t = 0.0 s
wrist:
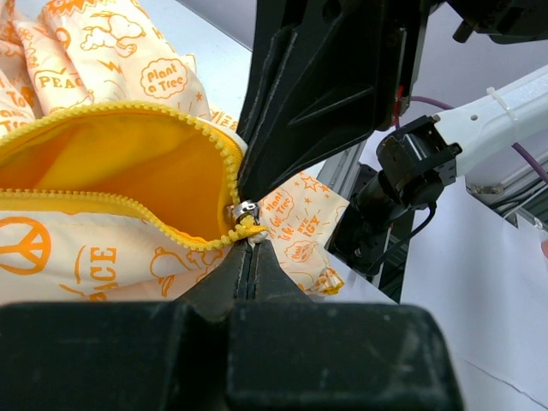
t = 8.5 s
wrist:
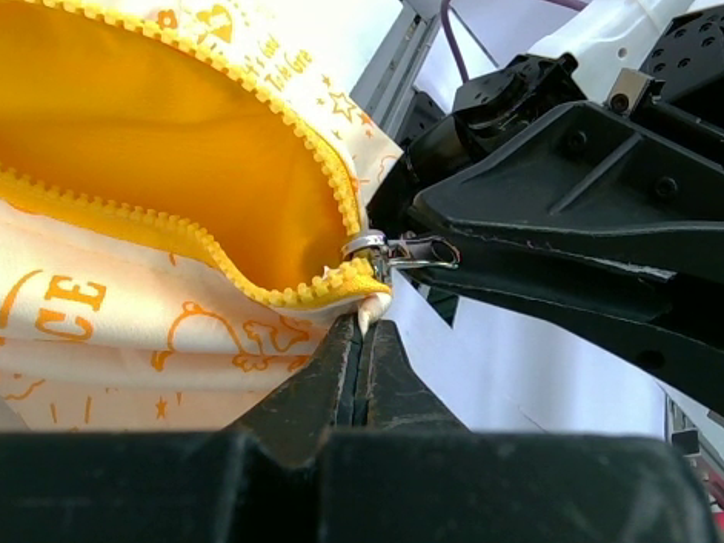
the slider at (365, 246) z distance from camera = 14.5 cm.
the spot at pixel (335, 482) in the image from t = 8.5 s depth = 3.4 cm.
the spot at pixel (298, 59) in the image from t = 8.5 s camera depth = 42.3 cm.
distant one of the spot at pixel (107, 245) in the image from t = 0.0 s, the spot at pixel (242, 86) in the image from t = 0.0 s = The spot at pixel (242, 86) in the image from t = 0.0 s.
